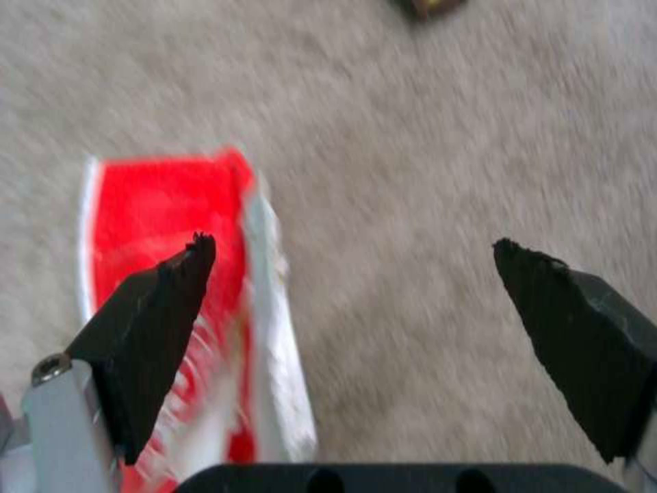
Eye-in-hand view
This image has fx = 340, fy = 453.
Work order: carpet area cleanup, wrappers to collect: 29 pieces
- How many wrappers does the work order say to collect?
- 29 pieces
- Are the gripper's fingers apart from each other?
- Yes, the two black fingers are spread open with a gap between them.
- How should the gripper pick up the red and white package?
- Center the open fingers over it first, then close them gently so the package isn't crushed or torn.
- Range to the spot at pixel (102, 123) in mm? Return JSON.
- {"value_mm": 175}
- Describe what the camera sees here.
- A shiny red and white package with a silvery edge lies on a beige, carpet-like surface, partly behind one of the gripper's black fingers. The two fingers are open on either side of the view. A small part of a dark and gold-brown object shows at the top edge, and the picture is rather blurry.
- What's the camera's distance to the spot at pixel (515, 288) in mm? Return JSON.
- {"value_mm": 112}
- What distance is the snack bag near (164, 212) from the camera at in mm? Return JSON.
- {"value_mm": 137}
